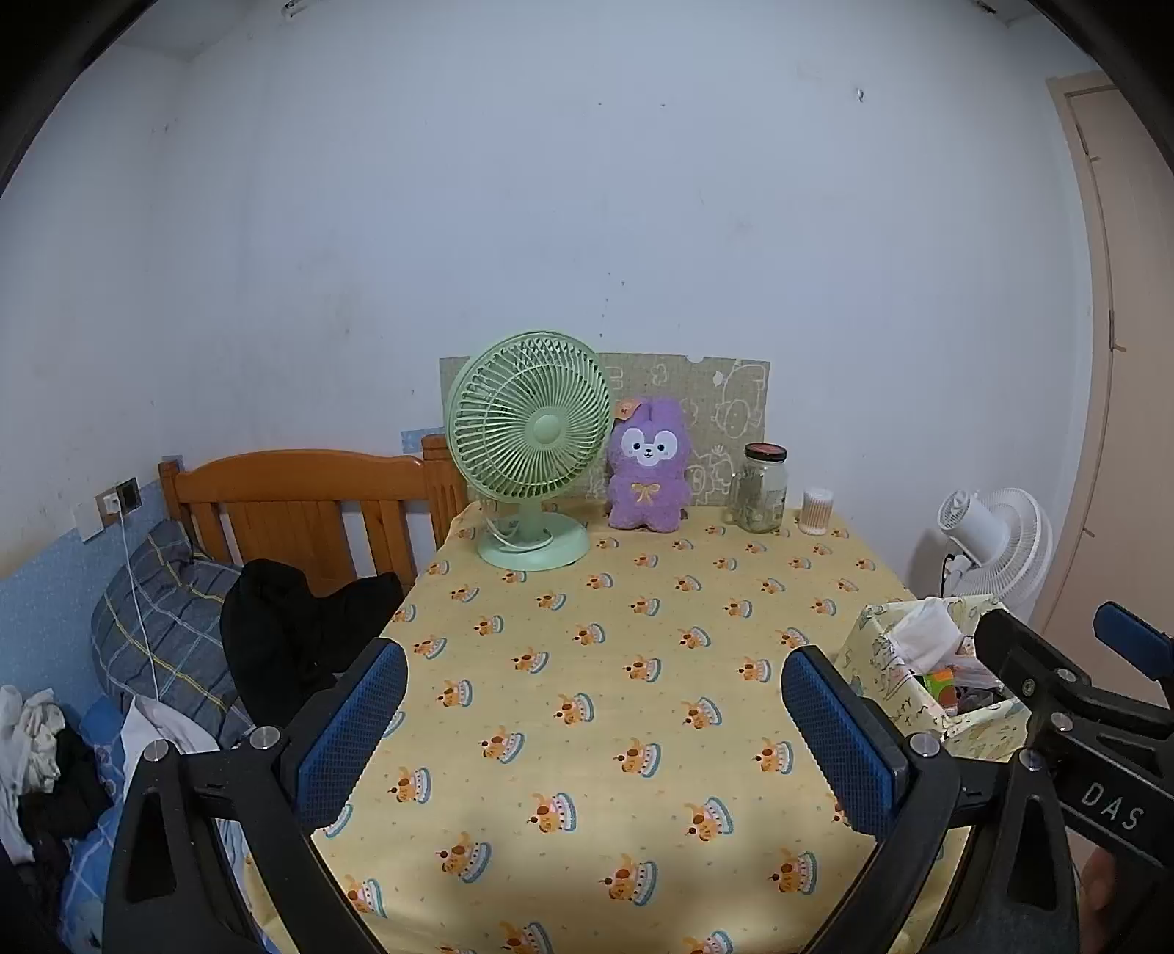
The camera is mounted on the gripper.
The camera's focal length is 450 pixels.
- What is the distance between the camera and the black garment at (287,637), in cm?
= 70.9
- Can you estimate how long the purple plush bunny at (650,445) is, in cm?
= 22.4
- How about the purple plush bunny at (650,445), does it exceed 5.7 cm across? Write 1 for yes and 0 for no.
= 1
- What's the camera depth reading for the purple plush bunny at (650,445), in cm?
= 73.1
- Quick one: the green desk fan at (527,419) or the patterned box at (870,660), which is farther out from the camera?
= green desk fan
